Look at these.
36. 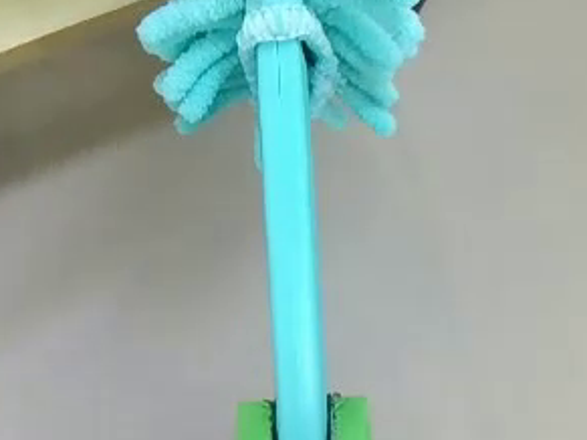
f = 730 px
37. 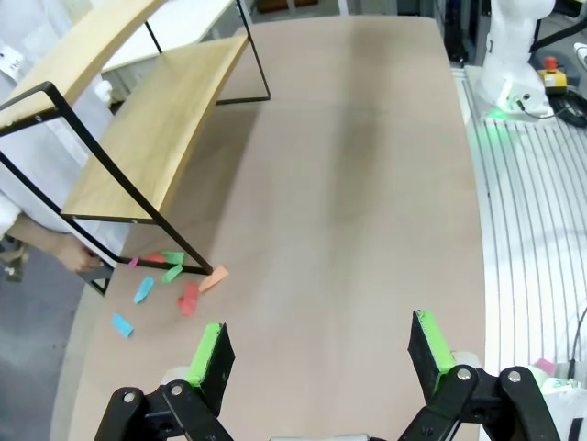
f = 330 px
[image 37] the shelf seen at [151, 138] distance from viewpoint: 43.6 cm.
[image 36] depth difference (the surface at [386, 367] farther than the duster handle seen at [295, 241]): 28.6 cm.
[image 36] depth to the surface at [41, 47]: 27.3 cm.
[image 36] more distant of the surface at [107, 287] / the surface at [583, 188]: The surface at [583, 188].
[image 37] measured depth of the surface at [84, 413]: 40.3 cm.
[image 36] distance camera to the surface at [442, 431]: 41.4 cm.
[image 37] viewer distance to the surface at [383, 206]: 49.5 cm.
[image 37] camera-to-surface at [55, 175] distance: 55.8 cm.
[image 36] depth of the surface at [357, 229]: 44.1 cm.
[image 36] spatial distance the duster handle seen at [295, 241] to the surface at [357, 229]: 31.0 cm.
